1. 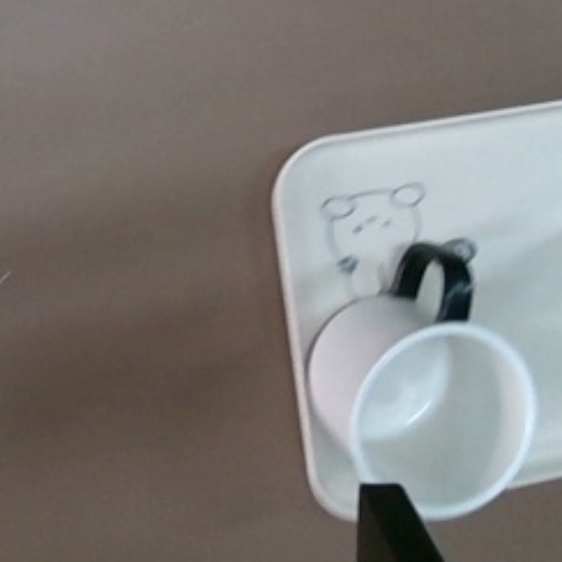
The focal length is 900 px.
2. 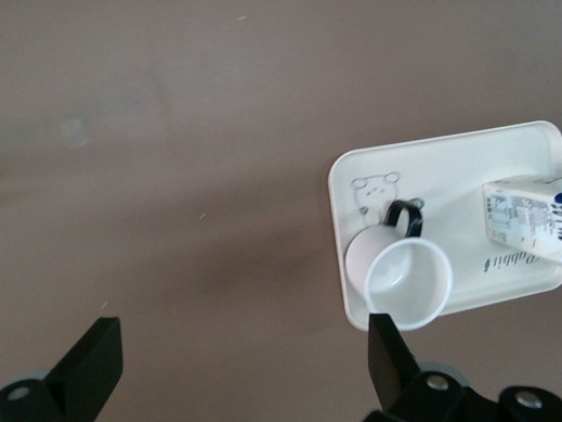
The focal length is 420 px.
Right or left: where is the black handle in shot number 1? right
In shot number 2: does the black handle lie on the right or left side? right
